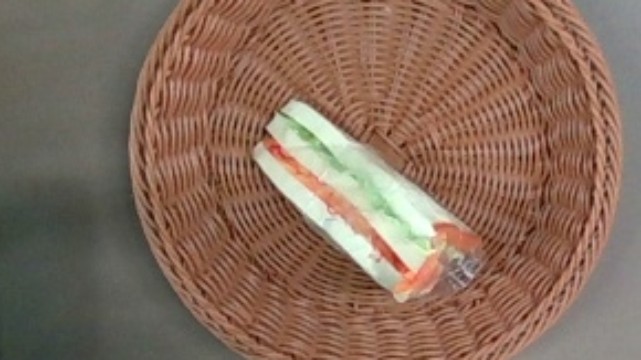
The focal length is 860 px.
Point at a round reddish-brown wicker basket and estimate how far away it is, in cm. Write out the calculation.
Pixel: (390, 16)
Edges: (131, 151), (620, 151)
Size in pixels = 620 − 131 = 489 px
Actual size ≈ 29.0 cm
Distance from the camera = focal length × actual size ÷ size in pixels = 860 × 29.0 ÷ 489 = 51.0 cm
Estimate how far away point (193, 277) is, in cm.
53.7
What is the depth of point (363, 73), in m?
0.535
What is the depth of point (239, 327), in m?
0.547
